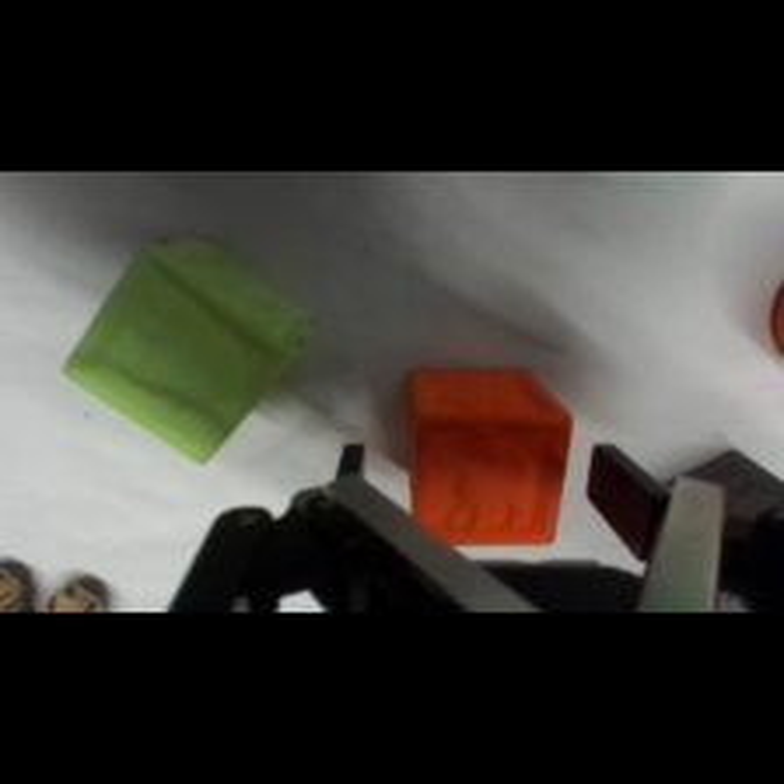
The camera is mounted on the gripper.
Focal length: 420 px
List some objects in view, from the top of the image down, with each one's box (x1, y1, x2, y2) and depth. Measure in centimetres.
- green cube: [66, 242, 315, 462], 13.4 cm
- orange cube: [410, 371, 574, 546], 14.8 cm

